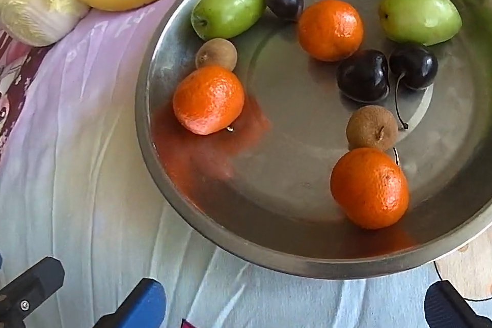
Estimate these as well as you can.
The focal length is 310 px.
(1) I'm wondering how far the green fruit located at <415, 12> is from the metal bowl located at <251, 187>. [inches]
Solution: 4.9 in
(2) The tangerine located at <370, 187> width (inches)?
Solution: 1.2 in
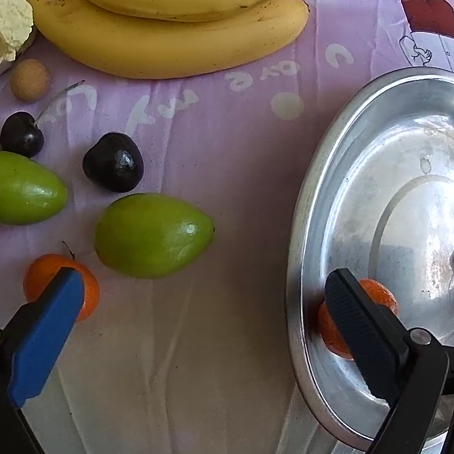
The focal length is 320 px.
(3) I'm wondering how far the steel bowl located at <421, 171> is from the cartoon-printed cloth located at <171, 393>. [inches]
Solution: 7.7 in
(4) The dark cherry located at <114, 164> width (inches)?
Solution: 1.1 in
